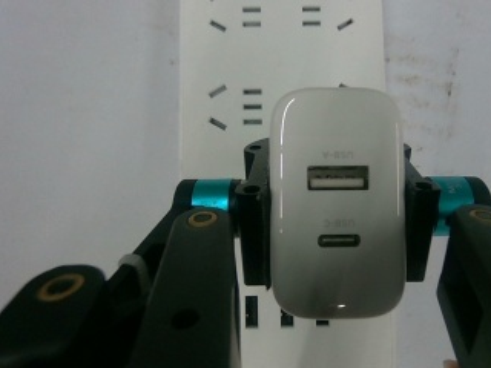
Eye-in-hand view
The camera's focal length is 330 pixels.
vertically in the picture, does the power strip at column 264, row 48 go down or up to reach the white adapter?
Down
Would the robot find the white adapter narrow enough for its fingers, which open to 0.016 m?
Nope
Would you say the white adapter is closer to the viewer than the power strip, or farther from the viewer?
Closer
